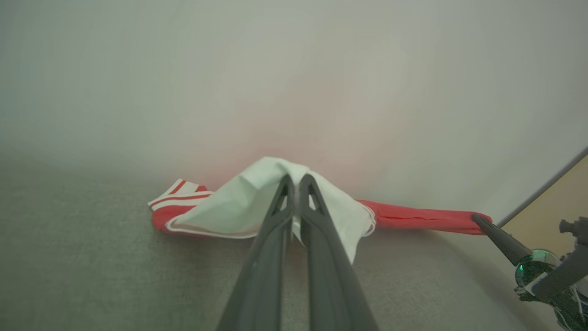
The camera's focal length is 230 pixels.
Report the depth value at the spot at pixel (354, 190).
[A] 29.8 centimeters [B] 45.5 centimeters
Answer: B
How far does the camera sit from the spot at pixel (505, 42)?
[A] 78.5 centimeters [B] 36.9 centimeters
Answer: B
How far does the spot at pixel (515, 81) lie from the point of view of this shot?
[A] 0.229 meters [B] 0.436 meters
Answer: B
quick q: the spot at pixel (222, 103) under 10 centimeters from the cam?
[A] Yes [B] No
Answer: B
